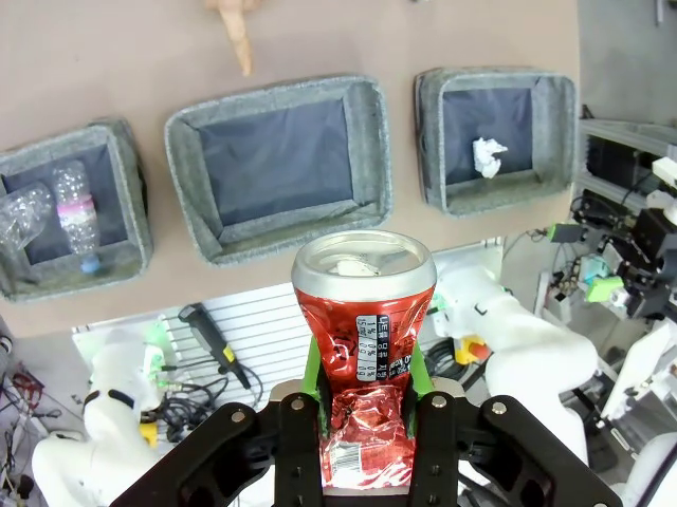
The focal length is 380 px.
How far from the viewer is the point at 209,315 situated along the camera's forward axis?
2.631 ft

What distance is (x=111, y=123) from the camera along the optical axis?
435 mm

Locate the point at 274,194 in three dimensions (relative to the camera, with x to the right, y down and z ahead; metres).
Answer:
(-0.102, -0.097, 0.569)

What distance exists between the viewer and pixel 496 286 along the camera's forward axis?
80.3cm

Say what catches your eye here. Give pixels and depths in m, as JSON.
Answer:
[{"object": "red metal can", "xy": [365, 343], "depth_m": 0.121}]

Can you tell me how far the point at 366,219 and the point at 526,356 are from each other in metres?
0.364

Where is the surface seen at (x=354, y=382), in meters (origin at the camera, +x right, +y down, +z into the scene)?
(0.005, 0.043, 0.130)

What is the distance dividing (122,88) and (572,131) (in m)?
0.732

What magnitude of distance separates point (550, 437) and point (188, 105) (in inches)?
21.61

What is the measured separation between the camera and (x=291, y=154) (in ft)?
1.806

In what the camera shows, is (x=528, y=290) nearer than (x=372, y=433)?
No

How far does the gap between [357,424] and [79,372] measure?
2.019m

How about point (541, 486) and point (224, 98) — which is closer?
point (541, 486)

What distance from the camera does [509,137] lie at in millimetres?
625

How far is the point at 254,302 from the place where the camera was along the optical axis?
2.683ft

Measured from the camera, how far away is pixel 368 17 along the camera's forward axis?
48.7 centimetres

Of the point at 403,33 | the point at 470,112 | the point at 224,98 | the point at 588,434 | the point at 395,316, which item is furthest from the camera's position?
the point at 588,434

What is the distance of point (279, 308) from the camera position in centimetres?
83.9
